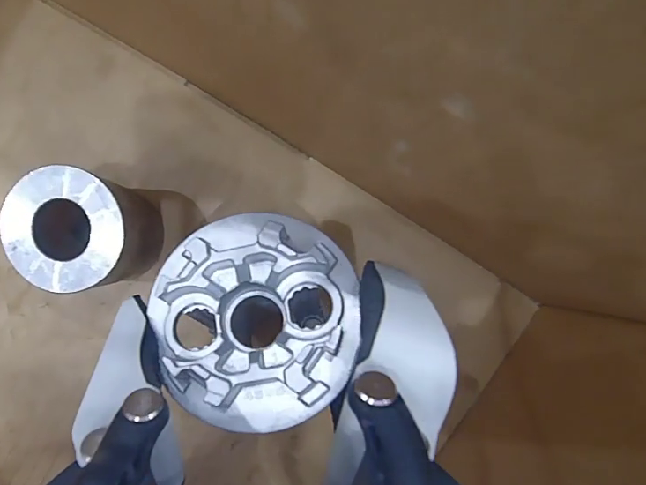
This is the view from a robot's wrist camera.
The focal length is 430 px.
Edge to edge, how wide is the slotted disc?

5.4 cm.

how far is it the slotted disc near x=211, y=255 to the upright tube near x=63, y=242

5.8 cm.

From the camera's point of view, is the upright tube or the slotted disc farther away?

The upright tube.

